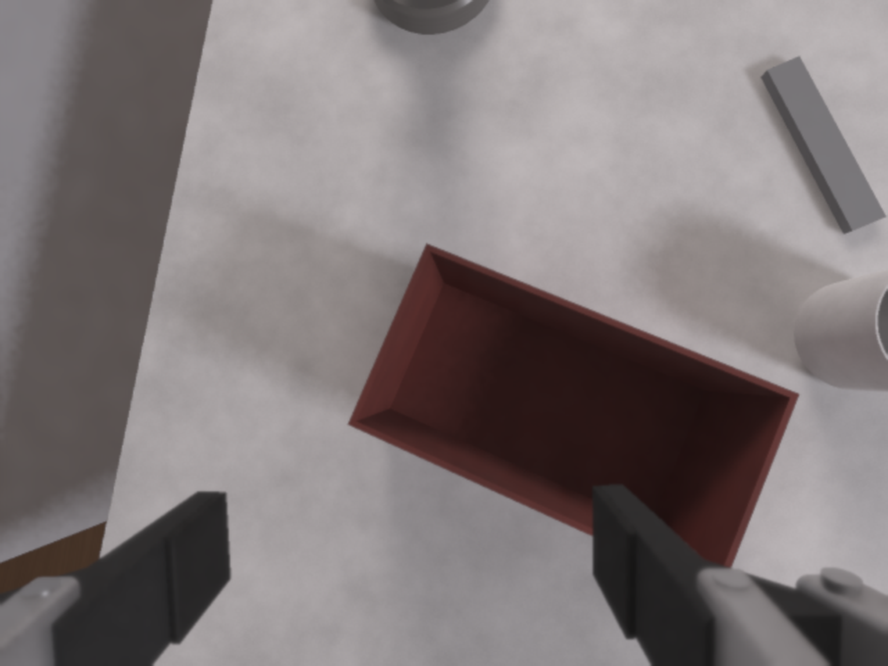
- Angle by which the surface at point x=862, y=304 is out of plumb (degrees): 0°
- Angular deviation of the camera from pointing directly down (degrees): 7°
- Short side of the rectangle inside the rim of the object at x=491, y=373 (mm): 88 mm
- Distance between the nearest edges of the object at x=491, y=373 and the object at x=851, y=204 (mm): 126 mm
